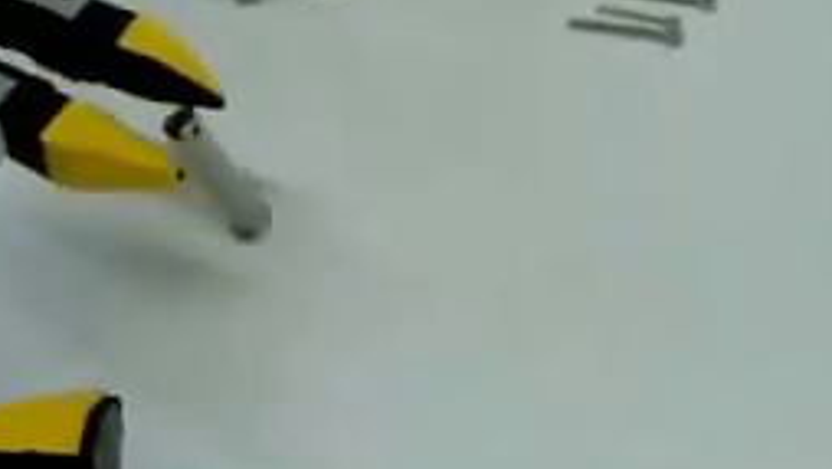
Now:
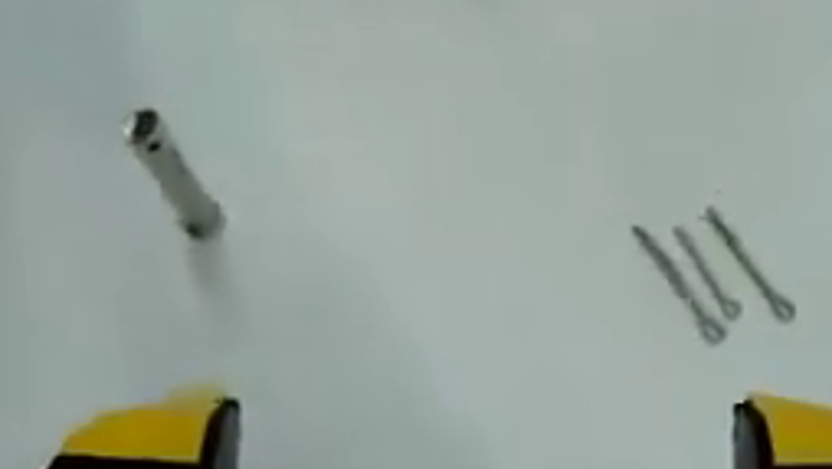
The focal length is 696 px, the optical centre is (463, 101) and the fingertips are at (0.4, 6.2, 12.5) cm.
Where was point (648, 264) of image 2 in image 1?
[593, 35]
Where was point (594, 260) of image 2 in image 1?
[557, 70]
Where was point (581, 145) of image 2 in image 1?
[495, 12]
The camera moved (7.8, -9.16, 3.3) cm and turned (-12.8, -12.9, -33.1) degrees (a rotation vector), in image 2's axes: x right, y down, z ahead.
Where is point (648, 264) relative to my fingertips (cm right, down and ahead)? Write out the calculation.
In image 1: (593, 35)
Lens distortion: small
Without the rotation = (593, 35) rotated by (12.8, 12.9, 33.1) degrees = (829, 10)
Parallax in y = 10 − 264 = -254 px
Pixels from centre = 10 − 101 = -91 px
Depth = (focal length × move down − pixels from centre × move ahead) / parallax = (696 × (-9.16) − (-91) × 3.3) / (-254) = (-6375.36 − (-300.3)) / (-254) = -6075.06 / (-254) = 23.9 cm
Right of the camera ≈ 6.7 cm
Down from the camera ≈ 5.8 cm
Offset = (right, down, depth) − fingertips = (6.7, 5.8, 23.9) − (0.4, 6.2, 12.5) = (6.3, -0.4, 11.4) cm
Between the fingers? no
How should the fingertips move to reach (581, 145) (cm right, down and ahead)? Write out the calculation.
In image 1: (495, 12)
Lens distortion: small
Without the rotation = (495, 12) rotated by (12.8, 12.9, 33.1) degrees = (749, -70)
Parallax in y = -70 − 145 = -215 px
Pixels from centre = -70 − 101 = -171 px
Depth = (focal length × move down − pixels from centre × move ahead) / parallax = (696 × (-9.16) − (-171) × 3.3) / (-215) = (-6375.36 − (-564.3)) / (-215) = -5811.06 / (-215) = 27.0 cm
Right of the camera = (x − centre x) × depth / focal length = (581 − 463) × 27.0 / 696 = 4.6 cm
Down from the camera = (y − centre y) × depth / focal length = (145 − 101) × 27.0 / 696 = 1.7 cm
Offset = (right, down, depth) − fingertips = (4.6, 1.7, 27.0) − (0.4, 6.2, 12.5) = (4.2, -4.5, 14.5) cm
Between the fingers? no
